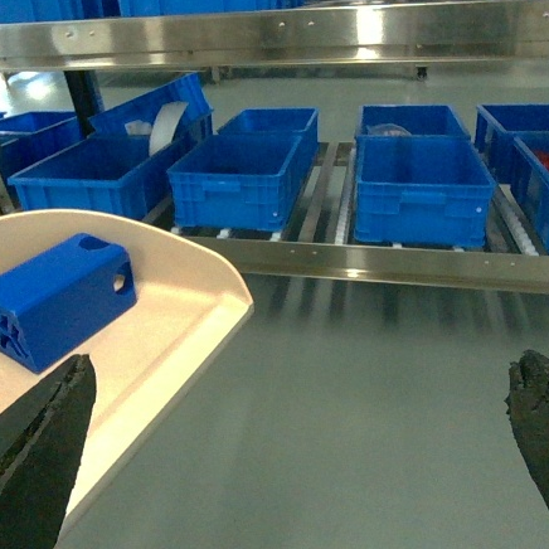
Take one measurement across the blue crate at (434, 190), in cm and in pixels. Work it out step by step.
Actual span ~ 30.6 cm
Endpoints: (358, 187), (493, 193)
Apparent span = sqrt((493 - 358)**2 + (193 - 187)**2) = 135 px
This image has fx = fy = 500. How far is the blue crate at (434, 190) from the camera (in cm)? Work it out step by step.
Depth = focal length * actual span / apparent span = 500 * 30.6 / 135 = 113.3 cm
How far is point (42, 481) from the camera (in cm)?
8.0
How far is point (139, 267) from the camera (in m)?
0.351
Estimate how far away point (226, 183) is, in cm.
133.1
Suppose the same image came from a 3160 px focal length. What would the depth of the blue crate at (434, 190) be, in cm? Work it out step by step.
Depth = focal length * actual span / apparent span = 3160 * 30.6 / 135 = 716.3 cm
